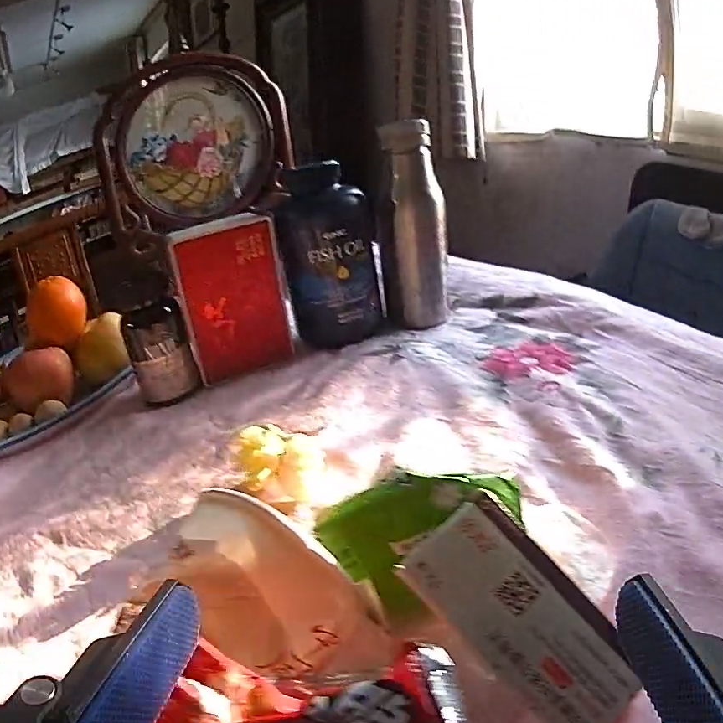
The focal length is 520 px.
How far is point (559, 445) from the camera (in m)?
0.33
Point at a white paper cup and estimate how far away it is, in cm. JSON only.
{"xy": [274, 580], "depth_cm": 17.8}
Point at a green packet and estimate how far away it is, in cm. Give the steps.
Pixel: (408, 530)
Opposite edges: (354, 581), (477, 473)
Span in pixels = sqrt((477 - 354)**2 + (581 - 473)**2) = 164 px
True span ~ 6.6 cm
Distance from the camera = focal length * true span / span in pixels = 520 * 6.6 / 164 = 20.9 cm
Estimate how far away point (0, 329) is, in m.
2.98
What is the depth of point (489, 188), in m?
1.45
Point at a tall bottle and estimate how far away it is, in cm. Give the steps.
Pixel: (412, 229)
Opposite edges: (379, 226), (445, 222)
Span in pixels = sqrt((445 - 379)**2 + (226 - 222)**2) = 66 px
True span ~ 6.6 cm
Distance from the camera = focal length * true span / span in pixels = 520 * 6.6 / 66 = 52.0 cm
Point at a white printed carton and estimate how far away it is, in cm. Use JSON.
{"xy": [525, 622], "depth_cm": 17.4}
